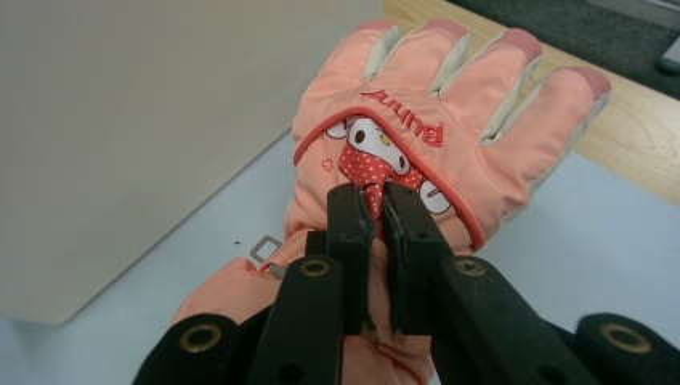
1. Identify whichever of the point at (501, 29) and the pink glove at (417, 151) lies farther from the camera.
The point at (501, 29) is more distant.
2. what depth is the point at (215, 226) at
Looks like 21.5 centimeters.
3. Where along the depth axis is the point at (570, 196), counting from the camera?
That's 19.6 centimeters.
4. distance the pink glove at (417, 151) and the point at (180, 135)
~12.7 centimeters
